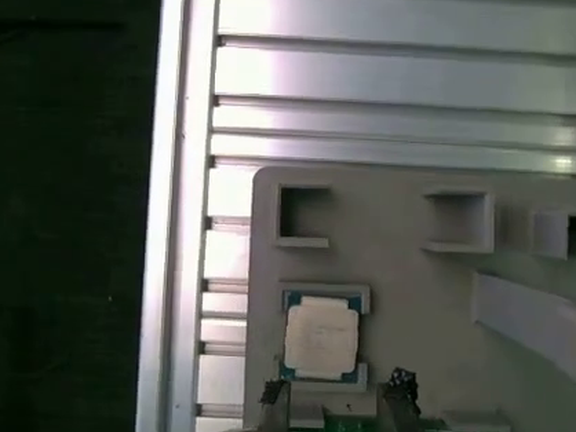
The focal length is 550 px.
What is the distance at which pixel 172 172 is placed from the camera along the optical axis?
35.5 cm

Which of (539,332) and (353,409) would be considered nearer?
(539,332)

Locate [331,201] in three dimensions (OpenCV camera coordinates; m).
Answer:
(0.028, -0.009, 0.347)

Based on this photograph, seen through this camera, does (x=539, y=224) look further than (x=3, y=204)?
No

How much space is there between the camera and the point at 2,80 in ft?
3.943

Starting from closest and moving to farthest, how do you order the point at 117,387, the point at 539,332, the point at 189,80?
the point at 539,332
the point at 189,80
the point at 117,387

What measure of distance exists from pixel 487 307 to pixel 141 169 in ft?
3.219

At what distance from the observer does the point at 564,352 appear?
0.699ft

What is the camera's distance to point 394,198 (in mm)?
346

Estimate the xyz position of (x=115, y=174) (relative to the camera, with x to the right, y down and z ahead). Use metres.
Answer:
(-0.375, -0.092, 1.192)

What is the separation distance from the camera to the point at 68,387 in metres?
1.196

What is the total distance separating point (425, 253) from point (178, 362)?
6.77 inches

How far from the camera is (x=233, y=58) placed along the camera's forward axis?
354 mm

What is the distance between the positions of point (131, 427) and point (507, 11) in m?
1.131

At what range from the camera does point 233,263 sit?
0.354 metres

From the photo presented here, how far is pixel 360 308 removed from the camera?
0.334 meters

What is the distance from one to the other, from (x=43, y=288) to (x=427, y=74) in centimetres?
107.9

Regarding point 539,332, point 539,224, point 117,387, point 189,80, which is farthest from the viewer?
point 117,387

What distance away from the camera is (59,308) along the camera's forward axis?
1.196 m

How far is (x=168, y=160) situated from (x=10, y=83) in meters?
1.036

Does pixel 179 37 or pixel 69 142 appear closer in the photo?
pixel 179 37

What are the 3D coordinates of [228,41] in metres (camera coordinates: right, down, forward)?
(-0.039, -0.115, 0.357)

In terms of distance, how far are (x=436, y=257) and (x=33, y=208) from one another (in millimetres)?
1074
